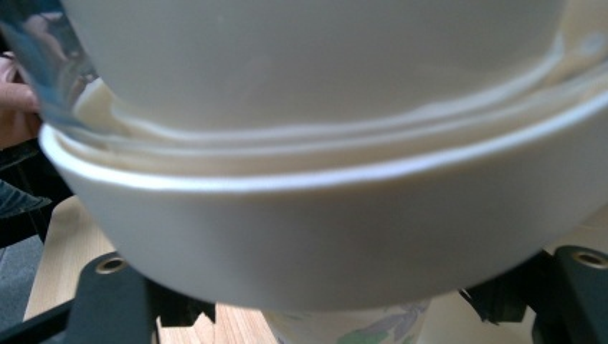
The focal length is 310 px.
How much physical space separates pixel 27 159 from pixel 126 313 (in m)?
0.383

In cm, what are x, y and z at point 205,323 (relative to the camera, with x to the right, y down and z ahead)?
(-7.1, 11.0, 22.4)

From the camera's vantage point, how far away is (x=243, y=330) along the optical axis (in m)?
0.216

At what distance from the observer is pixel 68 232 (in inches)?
13.35

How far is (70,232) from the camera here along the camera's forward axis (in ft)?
1.110

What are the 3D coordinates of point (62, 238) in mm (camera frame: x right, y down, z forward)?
(-259, 72, 332)

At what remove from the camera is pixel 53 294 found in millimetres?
267

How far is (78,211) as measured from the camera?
37.3 centimetres

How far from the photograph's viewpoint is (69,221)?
0.356 metres

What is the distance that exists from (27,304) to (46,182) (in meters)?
0.160

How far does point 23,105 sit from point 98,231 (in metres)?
0.140

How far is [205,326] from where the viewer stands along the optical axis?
222 mm

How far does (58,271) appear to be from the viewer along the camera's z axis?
29.0cm

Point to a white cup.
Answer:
(323, 237)
